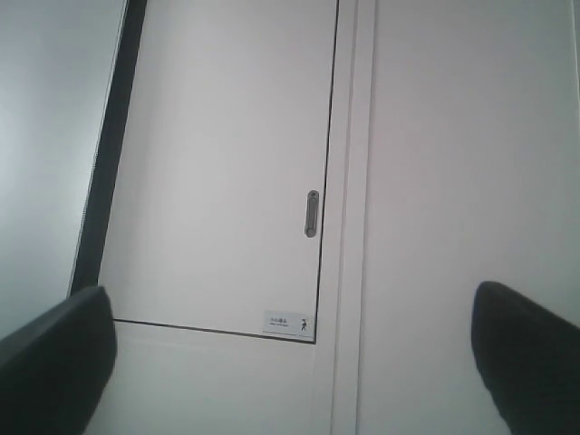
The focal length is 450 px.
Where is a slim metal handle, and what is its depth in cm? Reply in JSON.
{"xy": [310, 214], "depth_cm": 134.0}
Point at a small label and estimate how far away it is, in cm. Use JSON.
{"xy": [287, 321], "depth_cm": 126.7}
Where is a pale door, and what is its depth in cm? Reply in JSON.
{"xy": [226, 136], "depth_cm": 147.3}
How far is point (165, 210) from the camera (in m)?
1.442
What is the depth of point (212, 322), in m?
1.307
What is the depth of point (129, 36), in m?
1.642
